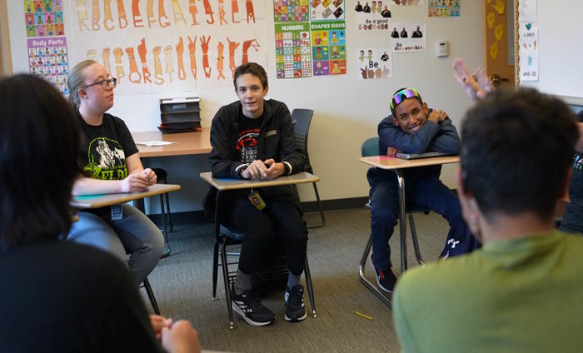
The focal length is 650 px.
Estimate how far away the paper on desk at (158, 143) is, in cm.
460.2
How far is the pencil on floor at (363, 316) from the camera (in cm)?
322.6
